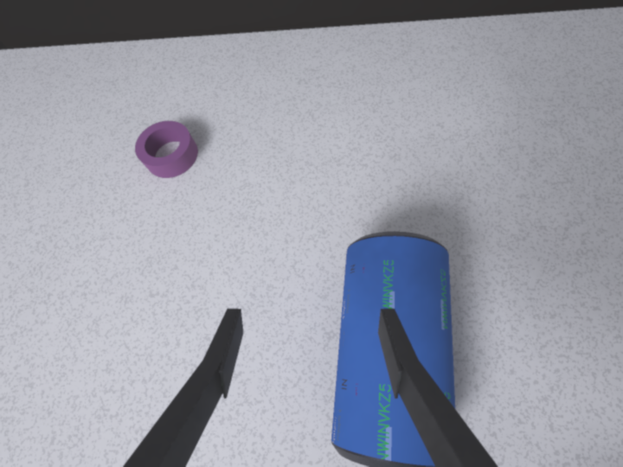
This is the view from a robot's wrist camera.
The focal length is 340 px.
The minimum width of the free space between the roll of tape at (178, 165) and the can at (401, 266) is 17cm.
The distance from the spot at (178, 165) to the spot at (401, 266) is 21cm.
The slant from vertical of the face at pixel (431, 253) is 61 deg.
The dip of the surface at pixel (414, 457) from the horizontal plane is 8 deg.
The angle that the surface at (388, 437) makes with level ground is 12 deg.
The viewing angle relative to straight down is 24 deg.
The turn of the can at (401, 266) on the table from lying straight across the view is 83 deg.
